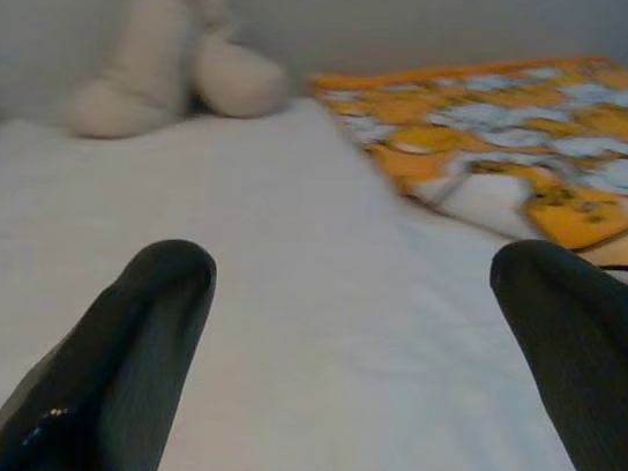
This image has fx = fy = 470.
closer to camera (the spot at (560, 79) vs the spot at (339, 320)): The spot at (339, 320)
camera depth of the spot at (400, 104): 92.2 cm
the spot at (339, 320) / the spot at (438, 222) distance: 19.8 cm
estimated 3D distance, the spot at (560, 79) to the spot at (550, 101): 17.1 cm
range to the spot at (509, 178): 50.2 cm
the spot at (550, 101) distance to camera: 88.0 cm
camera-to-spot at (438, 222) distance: 52.8 cm
